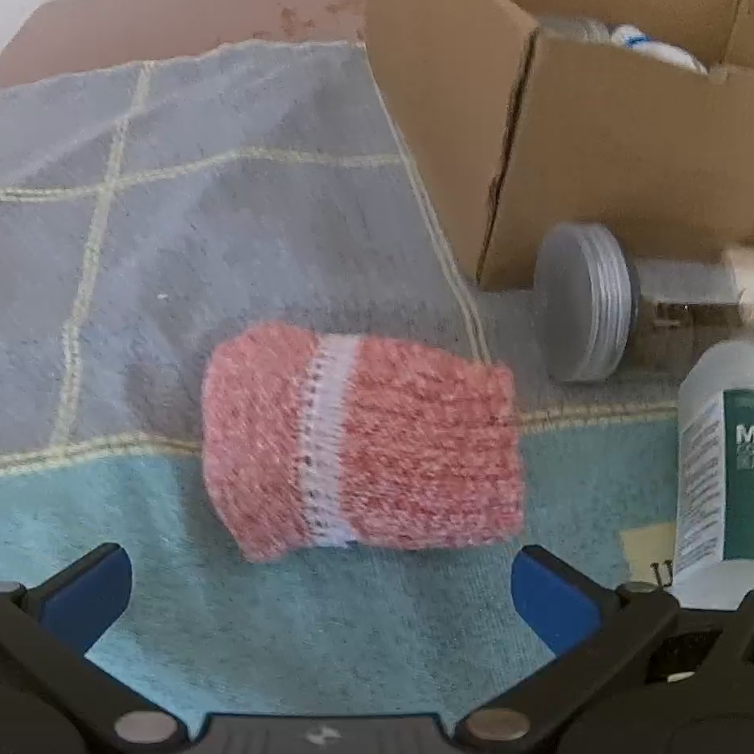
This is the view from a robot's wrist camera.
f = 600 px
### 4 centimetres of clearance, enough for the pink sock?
no

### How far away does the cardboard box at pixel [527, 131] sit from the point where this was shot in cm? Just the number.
15.9

